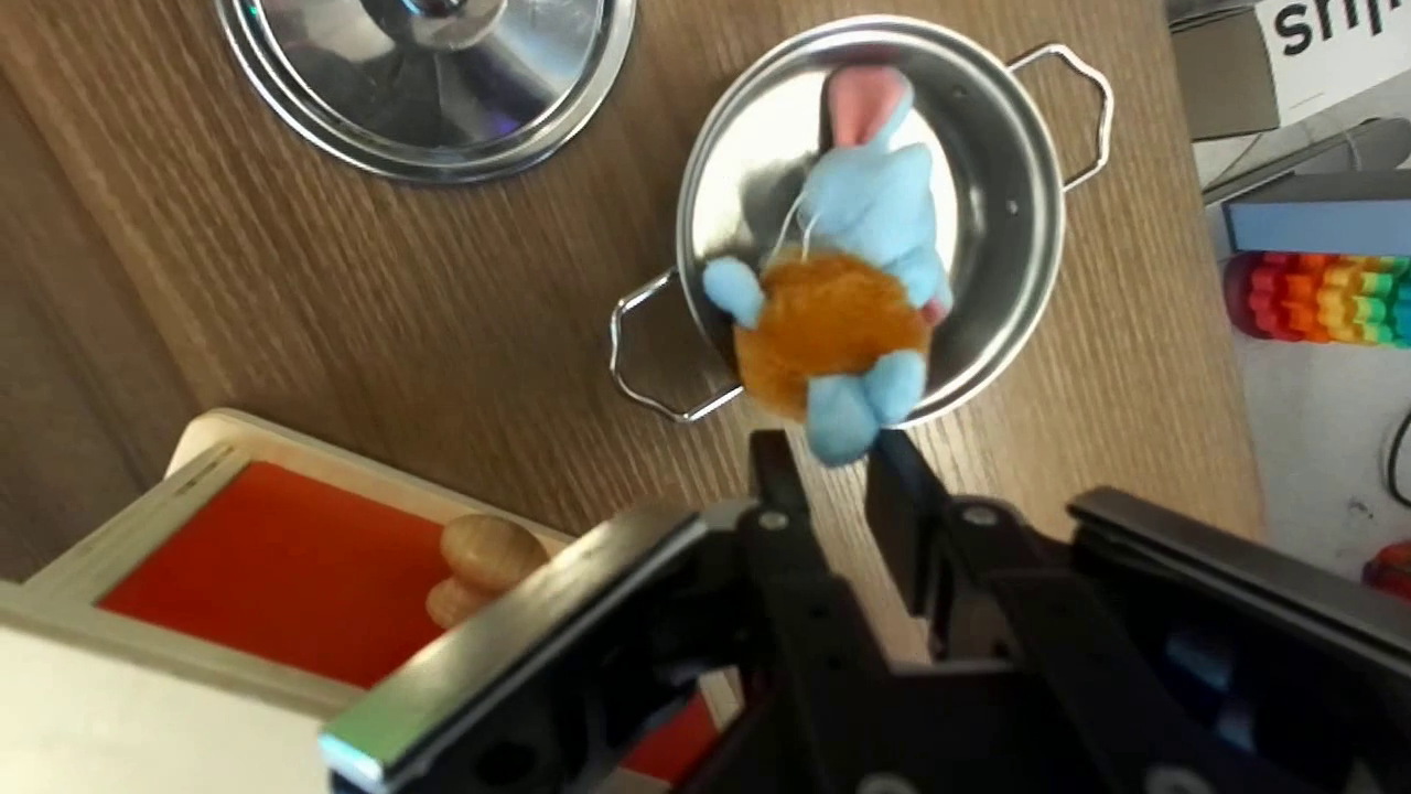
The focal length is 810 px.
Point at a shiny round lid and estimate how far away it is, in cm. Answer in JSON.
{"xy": [441, 83], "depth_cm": 20.2}
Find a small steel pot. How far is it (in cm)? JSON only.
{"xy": [1010, 220], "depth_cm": 21.8}
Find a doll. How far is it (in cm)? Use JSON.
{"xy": [838, 320], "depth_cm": 18.1}
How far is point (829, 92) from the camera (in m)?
0.212
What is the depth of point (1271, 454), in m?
1.177
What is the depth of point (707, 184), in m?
0.217
